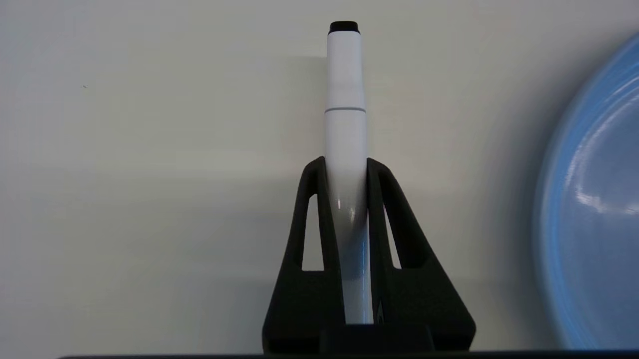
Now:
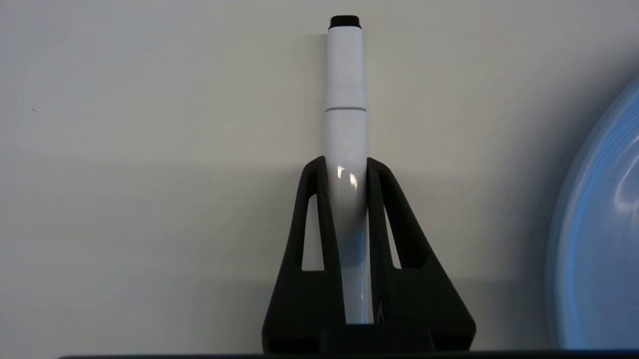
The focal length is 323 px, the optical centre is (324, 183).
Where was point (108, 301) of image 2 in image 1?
[147, 253]
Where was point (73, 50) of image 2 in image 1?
[119, 40]
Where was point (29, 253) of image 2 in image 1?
[80, 212]
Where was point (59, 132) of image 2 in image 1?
[105, 109]
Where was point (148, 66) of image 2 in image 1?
[183, 53]
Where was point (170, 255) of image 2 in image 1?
[202, 213]
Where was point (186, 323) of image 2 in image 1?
[215, 271]
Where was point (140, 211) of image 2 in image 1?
[175, 176]
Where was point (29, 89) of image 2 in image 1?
[80, 72]
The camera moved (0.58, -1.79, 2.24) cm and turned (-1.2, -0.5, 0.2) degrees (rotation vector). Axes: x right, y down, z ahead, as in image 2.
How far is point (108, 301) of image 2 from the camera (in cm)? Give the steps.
In image 1: (147, 253)
Lens distortion: small
Corrected for the turn = (147, 253) rotated by (1.2, 0.5, -0.2) degrees = (152, 246)
Parallax in y = 246 − 301 = -55 px
Pixels from centre = 246 − 183 = 63 px
Depth = (focal length × move down − pixels from centre × move ahead) / parallax = (323 × (-1.79) − 63 × 2.24) / (-55) = (-578.17 − 141.12) / (-55) = -719.29 / (-55) = 13.1 cm
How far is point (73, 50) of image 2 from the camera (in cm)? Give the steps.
In image 1: (119, 40)
Lens distortion: small
Corrected for the turn = (119, 40) rotated by (1.2, 0.5, -0.2) degrees = (120, 33)
Parallax in x = 120 − 73 = 47 px
Pixels from centre = 120 − 324 = -204 px
Depth = (focal length × move right − pixels from centre × move ahead) / parallax = (323 × 0.58 − (-204) × 2.24) / 47 = (187.34 − (-456.96)) / 47 = 644.3 / 47 = 13.7 cm
